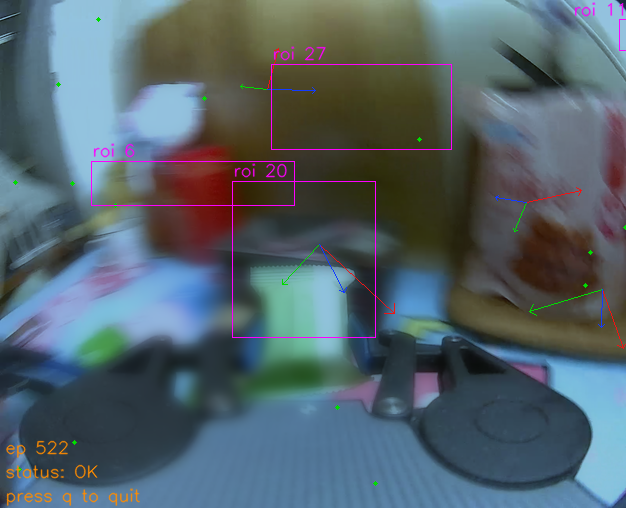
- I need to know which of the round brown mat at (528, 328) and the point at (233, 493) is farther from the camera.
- The round brown mat at (528, 328)
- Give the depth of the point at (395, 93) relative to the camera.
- About 0.328 m
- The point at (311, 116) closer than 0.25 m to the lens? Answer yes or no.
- No
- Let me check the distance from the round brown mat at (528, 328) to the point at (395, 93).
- About 0.313 m
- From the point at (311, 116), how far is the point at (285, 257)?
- About 0.255 m
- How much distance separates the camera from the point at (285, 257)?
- About 0.264 m
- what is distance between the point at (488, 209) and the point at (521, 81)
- About 0.185 m
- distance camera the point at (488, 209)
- About 0.285 m
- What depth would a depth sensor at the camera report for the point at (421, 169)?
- About 0.373 m
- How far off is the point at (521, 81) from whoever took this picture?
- About 0.246 m
